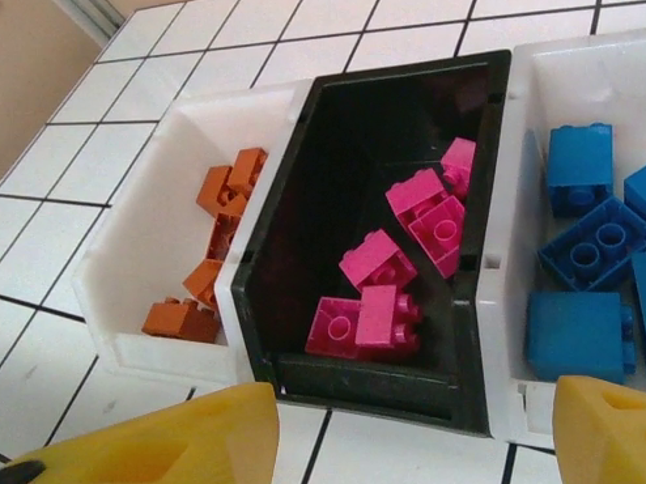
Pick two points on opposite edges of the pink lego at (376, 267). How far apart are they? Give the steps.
Real size ~ 3.1 cm
Opposite edges: (356, 286), (399, 248)
Size in pixels = sqrt((399 - 356)**2 + (286 - 248)**2) = 57 px
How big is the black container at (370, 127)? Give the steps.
Real size ~ 18.0 cm
Opposite edges: (356, 410), (377, 70)
Size in pixels = sqrt((377 - 356)**2 + (410 - 70)**2) = 341 px
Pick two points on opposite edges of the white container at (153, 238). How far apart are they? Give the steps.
Real size ~ 18.1 cm
Opposite edges: (153, 377), (209, 97)
Size in pixels = sqrt((209 - 153)**2 + (377 - 97)**2) = 286 px
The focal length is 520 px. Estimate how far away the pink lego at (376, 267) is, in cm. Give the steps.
Depth = focal length * real size / size in pixels = 520 * 3.1 / 57 = 28.3 cm
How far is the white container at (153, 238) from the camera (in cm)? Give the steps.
Depth = focal length * real size / size in pixels = 520 * 18.1 / 286 = 32.9 cm
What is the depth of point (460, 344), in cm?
20.6
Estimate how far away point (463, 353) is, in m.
0.21
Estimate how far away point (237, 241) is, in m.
0.26
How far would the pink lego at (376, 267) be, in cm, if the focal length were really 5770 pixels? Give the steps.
Depth = focal length * real size / size in pixels = 5770 * 3.1 / 57 = 313.8 cm
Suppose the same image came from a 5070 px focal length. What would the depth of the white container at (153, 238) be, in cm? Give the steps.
Depth = focal length * real size / size in pixels = 5070 * 18.1 / 286 = 320.9 cm
